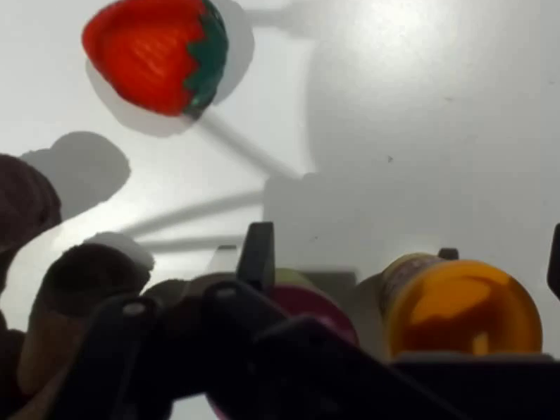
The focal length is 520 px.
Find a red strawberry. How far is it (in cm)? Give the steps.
Location: (153, 50)
Edges: (90, 20), (223, 70)
Span in pixels = sqrt((223 - 90)**2 + (70 - 20)**2) = 142 px
Real span ~ 4.8 cm
Depth = focal length * real span / span in pixels = 520 * 4.8 / 142 = 17.6 cm
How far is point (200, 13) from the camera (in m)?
0.181
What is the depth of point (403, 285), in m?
0.174
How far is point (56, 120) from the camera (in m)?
0.206
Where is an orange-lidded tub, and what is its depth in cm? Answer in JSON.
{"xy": [463, 310], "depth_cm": 16.4}
